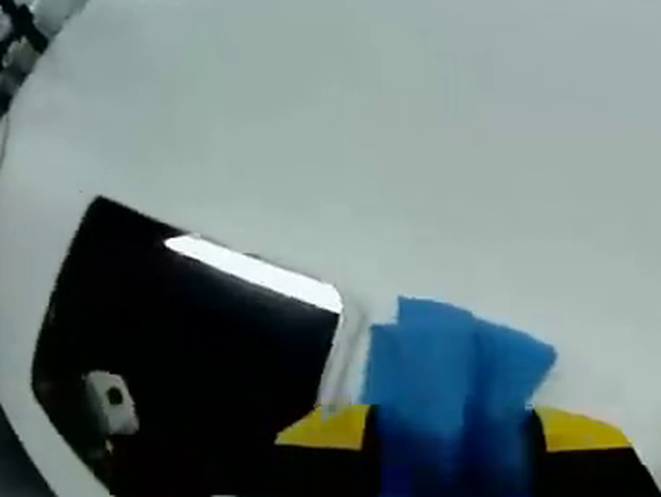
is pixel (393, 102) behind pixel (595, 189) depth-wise yep
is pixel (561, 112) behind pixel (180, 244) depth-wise nope
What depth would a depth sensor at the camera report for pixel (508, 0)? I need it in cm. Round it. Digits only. 21
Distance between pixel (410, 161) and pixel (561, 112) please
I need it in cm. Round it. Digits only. 8
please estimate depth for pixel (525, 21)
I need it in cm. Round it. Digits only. 20
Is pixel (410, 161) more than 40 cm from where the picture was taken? nope
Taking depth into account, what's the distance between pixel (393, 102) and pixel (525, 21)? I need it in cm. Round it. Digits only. 11
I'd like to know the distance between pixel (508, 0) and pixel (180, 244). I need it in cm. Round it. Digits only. 26
